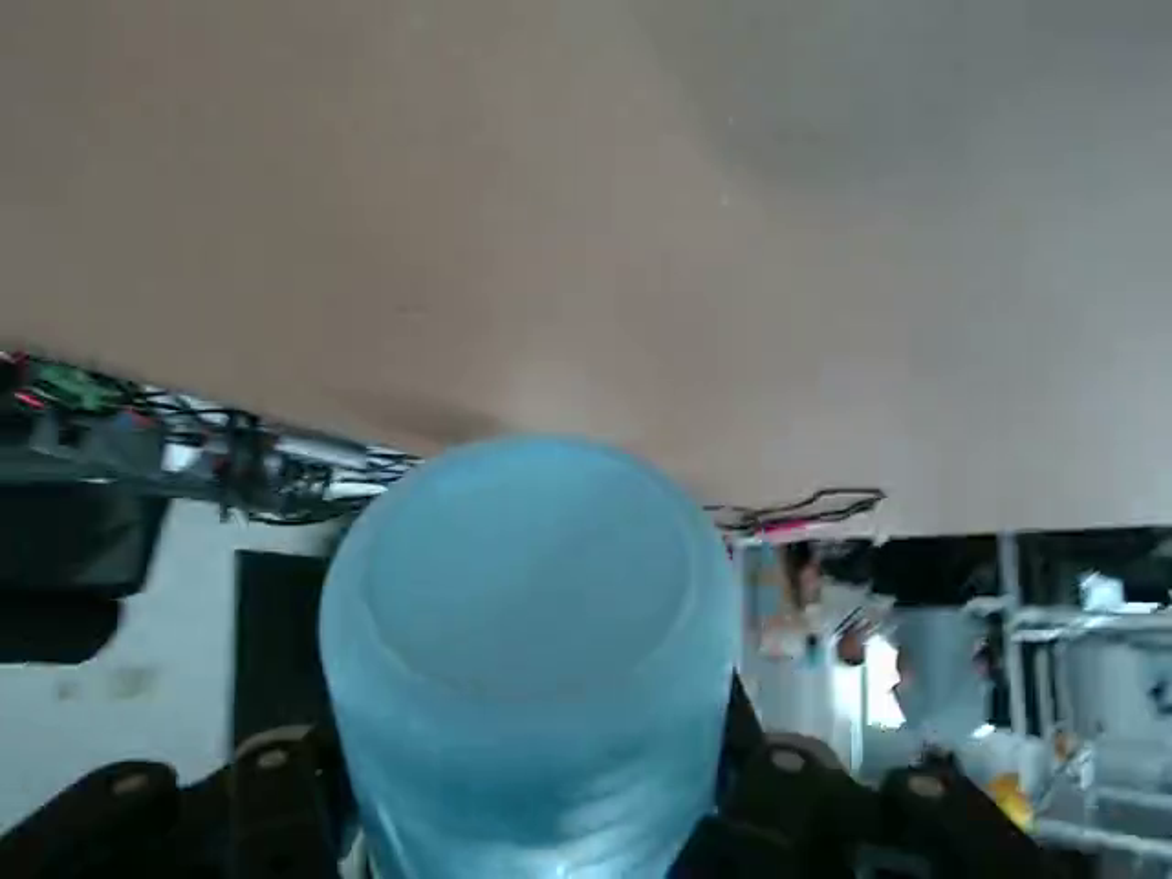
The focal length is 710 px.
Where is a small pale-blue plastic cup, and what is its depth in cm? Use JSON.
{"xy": [533, 625], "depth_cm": 9.2}
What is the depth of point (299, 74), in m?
0.219
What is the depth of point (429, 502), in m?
0.103
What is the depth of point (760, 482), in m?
0.786
